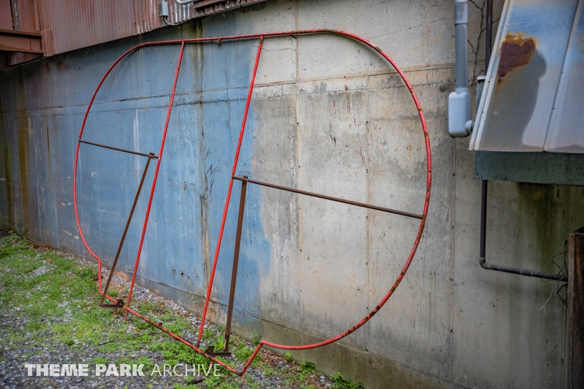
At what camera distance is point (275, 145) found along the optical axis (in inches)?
191

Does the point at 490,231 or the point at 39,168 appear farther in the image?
the point at 39,168

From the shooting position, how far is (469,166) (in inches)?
137

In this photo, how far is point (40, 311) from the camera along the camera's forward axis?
609 centimetres

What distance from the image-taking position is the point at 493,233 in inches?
133

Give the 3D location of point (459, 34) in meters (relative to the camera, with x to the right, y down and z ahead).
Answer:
(1.12, -1.07, 3.15)

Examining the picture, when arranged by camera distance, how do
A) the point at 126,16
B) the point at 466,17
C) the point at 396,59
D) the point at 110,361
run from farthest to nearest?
the point at 126,16, the point at 110,361, the point at 396,59, the point at 466,17

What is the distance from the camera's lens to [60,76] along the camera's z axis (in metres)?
8.42

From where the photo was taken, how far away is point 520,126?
2.59 m

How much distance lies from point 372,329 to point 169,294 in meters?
3.28

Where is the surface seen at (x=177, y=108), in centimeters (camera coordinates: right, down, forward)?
(-146, -109, 602)

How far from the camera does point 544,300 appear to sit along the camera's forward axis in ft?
10.4

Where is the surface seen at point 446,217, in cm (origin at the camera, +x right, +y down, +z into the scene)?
(119, 18, 364)

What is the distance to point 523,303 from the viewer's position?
10.7 ft

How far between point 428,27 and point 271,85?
1.75 meters

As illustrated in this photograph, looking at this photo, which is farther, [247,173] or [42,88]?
[42,88]

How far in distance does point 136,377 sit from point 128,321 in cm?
135

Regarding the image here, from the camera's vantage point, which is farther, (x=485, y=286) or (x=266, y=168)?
(x=266, y=168)

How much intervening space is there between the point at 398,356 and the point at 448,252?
1045 millimetres

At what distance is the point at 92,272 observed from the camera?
7426 millimetres

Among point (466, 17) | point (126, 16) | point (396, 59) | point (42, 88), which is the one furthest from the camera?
point (42, 88)

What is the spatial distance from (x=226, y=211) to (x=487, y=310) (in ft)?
7.56

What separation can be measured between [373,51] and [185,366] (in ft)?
11.5
